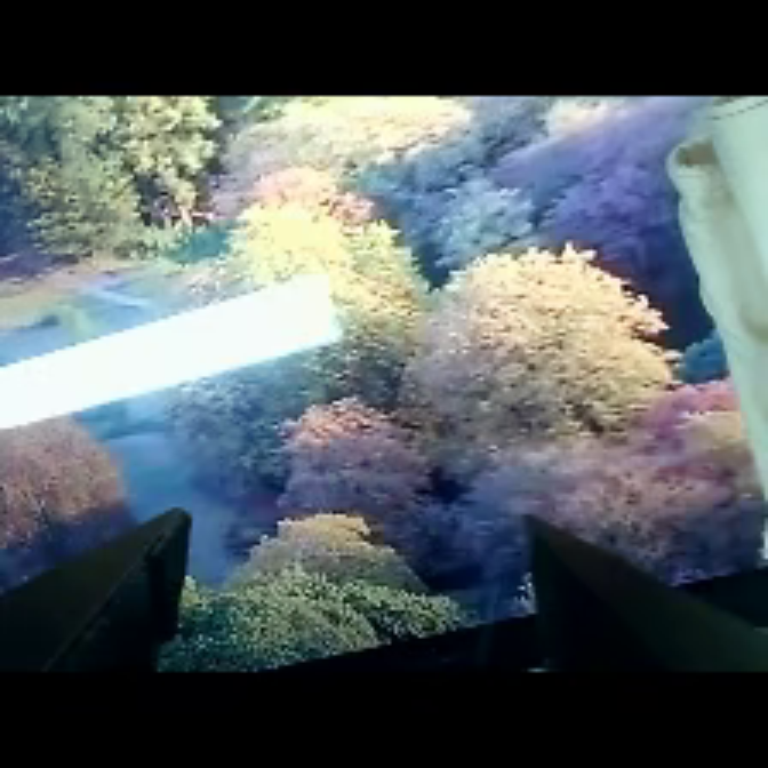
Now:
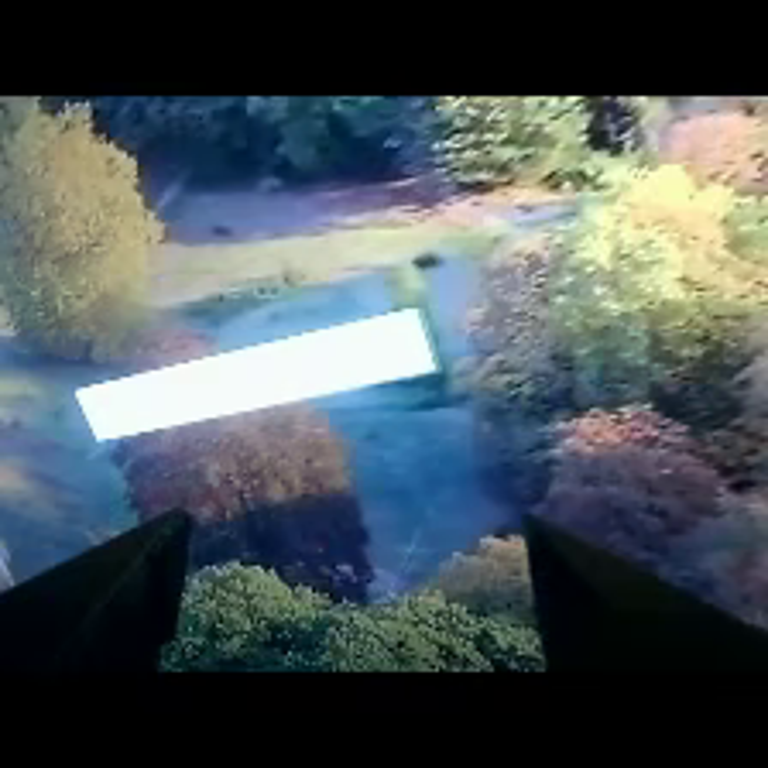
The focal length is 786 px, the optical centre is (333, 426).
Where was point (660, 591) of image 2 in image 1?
on the gripper
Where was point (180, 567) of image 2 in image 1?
on the gripper
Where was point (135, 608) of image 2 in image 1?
on the gripper
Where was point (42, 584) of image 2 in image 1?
on the gripper
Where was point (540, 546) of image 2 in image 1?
on the gripper
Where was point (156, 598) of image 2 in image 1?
on the gripper
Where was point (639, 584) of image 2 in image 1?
on the gripper
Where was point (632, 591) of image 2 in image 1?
on the gripper
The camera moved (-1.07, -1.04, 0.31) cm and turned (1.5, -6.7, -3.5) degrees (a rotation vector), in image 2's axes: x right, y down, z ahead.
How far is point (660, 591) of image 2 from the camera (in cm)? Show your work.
In image 1: it moves with the camera, so can't triangulate
Depth ≈ 12.1 cm
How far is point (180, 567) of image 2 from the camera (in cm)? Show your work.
In image 1: it moves with the camera, so can't triangulate
Depth ≈ 16.4 cm
